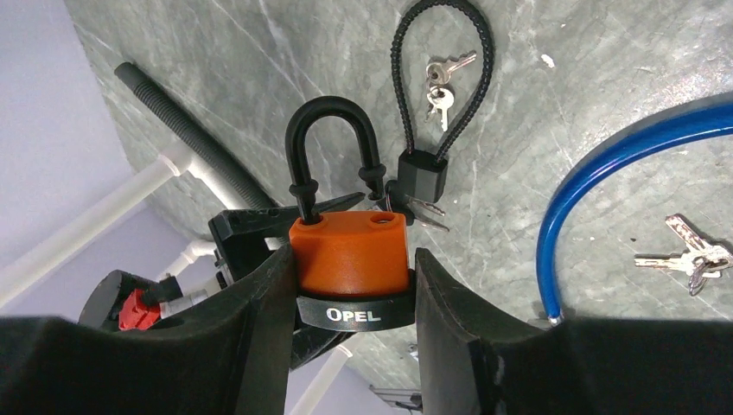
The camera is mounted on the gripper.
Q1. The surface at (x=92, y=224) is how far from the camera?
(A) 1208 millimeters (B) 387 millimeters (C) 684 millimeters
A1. B

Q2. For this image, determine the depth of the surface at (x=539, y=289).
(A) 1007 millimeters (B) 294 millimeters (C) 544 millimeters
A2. B

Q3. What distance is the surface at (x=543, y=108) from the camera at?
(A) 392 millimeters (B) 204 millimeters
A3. B

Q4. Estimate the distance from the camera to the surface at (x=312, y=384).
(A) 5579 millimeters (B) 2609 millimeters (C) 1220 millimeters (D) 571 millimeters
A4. D

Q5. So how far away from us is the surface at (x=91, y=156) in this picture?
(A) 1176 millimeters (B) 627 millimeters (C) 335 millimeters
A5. B

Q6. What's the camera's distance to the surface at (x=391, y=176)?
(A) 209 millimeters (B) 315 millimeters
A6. B

